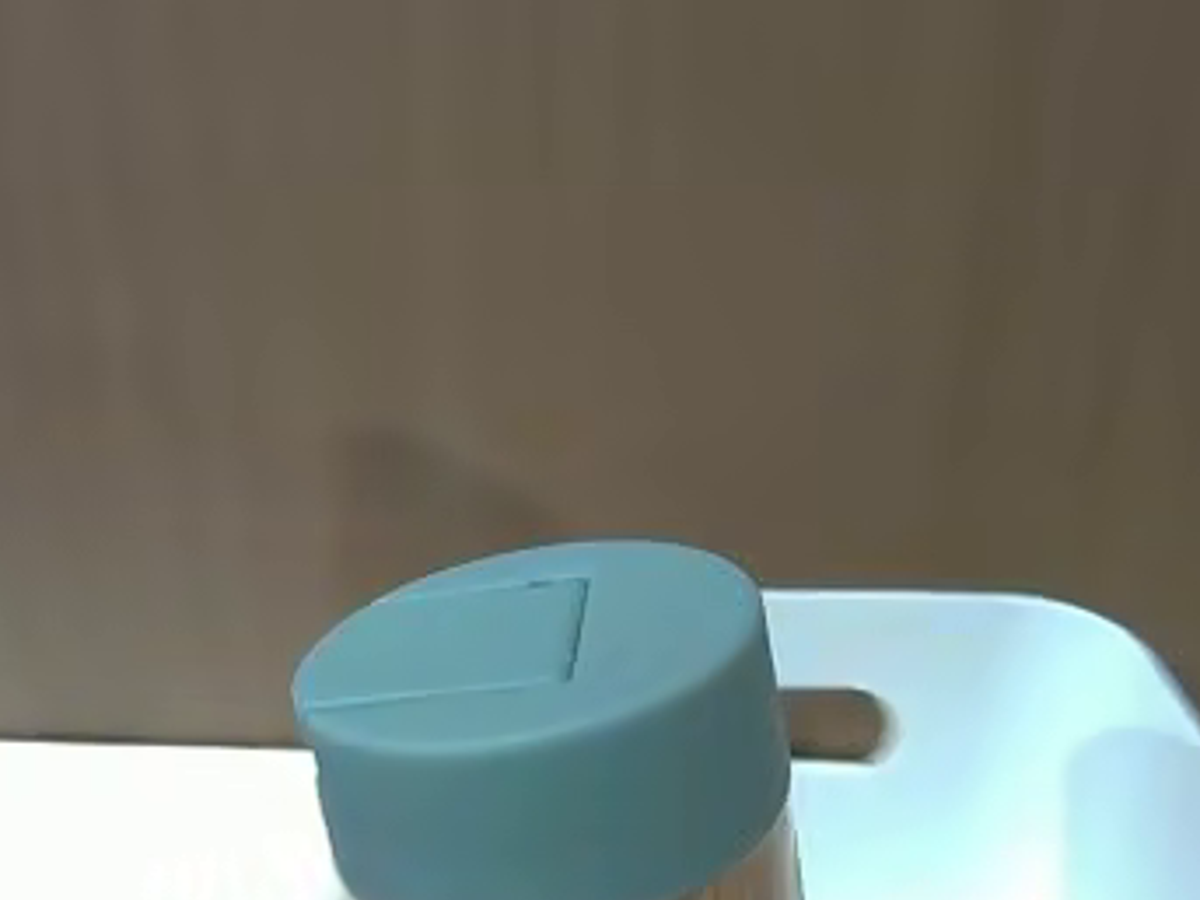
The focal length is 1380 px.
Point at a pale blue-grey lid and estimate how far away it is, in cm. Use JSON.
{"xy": [544, 733], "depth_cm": 11.1}
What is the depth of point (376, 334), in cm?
42.9
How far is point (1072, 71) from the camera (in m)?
0.379
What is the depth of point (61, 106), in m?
0.399
